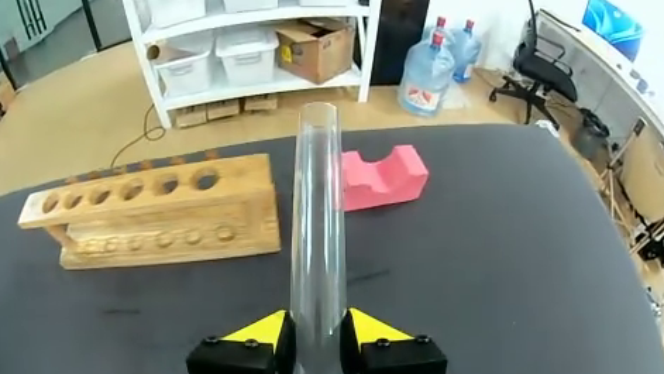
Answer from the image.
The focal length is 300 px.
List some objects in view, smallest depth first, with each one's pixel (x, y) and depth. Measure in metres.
1. wooden test tube rack: [220, 208], 0.226 m
2. pink plastic holder: [401, 177], 0.276 m
3. white plastic bin: [188, 71], 1.256 m
4. white plastic bin: [247, 55], 1.261 m
5. cardboard box: [315, 50], 1.287 m
6. large water bottle: [425, 82], 1.433 m
7. white metal shelf: [284, 81], 1.445 m
8. cardboard box: [191, 116], 1.470 m
9. cardboard box: [223, 109], 1.493 m
10. large water bottle: [465, 48], 1.640 m

